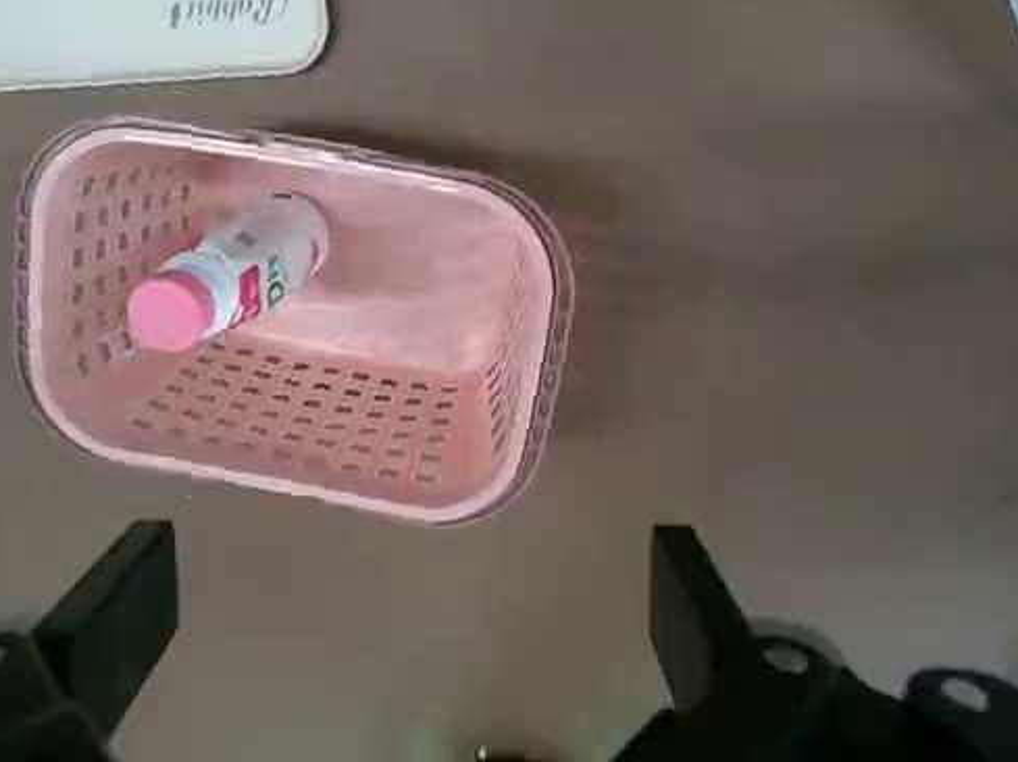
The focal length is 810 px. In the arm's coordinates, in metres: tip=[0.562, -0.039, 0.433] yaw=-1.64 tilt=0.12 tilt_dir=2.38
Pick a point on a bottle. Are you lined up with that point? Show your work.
Bottle: at (257, 257)
Spot straight below the gripper: (508, 210)
Offset right in the image ≈ -0.136 m
Offset up in the image ≈ -0.006 m
Image right, in the arm's axes = (cos(yaw), sin(yaw)) = (cos(-1.64), sin(-1.64)) = (-0.069, -0.998)
Image up, in the arm's axes = (-sin(yaw), cos(yaw)) = (0.998, -0.069)
Move = offset right × image right + offset up × image up = -0.136 × (-0.069, -0.998) + (-0.006) × (0.998, -0.069) = (0.003, 0.136) m
New position = tip + move = (0.562, -0.039) + (0.003, 0.136) = (0.565, 0.097) m
Length of the move = √(0.003² + 0.136²) = 0.136 m
Lined up (within 0.02 m)? 0.136 ≥ 0.02, so no
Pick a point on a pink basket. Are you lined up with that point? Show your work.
Pink basket: at (396, 388)
Spot straight below the gripper: (508, 210)
Offset right in the image ≈ -0.079 m
Offset up in the image ≈ -0.125 m
Image right, in the arm's axes = (cos(yaw), sin(yaw)) = (cos(-1.64), sin(-1.64)) = (-0.069, -0.998)
Image up, in the arm's axes = (-sin(yaw), cos(yaw)) = (0.998, -0.069)
Move = offset right × image right + offset up × image up = -0.079 × (-0.069, -0.998) + (-0.125) × (0.998, -0.069) = (-0.119, 0.087) m
New position = tip + move = (0.562, -0.039) + (-0.119, 0.087) = (0.443, 0.048) m
Length of the move = √((-0.119)² + 0.087²) = 0.147 m
Lined up (within 0.02 m)? 0.147 ≥ 0.02, so no
